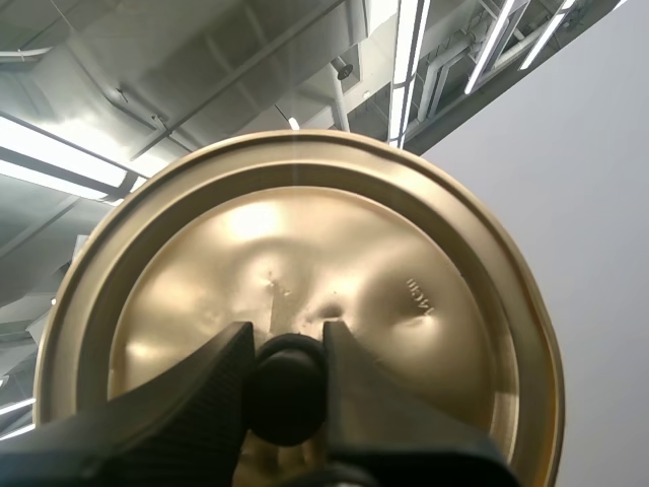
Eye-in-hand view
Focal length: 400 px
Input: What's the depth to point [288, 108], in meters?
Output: 1.52 m
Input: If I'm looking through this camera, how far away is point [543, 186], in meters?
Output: 0.32 m
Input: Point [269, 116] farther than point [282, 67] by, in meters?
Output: 0.22 m
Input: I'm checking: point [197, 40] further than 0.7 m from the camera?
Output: Yes
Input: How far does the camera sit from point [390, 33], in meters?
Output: 1.50 m
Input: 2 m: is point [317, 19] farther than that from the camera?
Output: No
